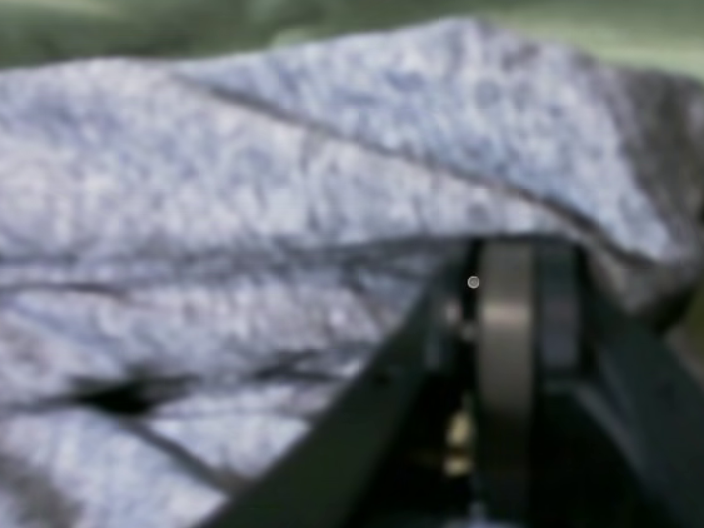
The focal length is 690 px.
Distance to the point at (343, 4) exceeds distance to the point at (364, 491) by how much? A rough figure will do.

76 mm

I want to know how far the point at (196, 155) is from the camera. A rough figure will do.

129 mm

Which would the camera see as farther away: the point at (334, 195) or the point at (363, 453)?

The point at (334, 195)

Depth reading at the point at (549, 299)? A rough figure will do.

93 mm

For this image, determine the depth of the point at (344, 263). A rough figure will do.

127 mm

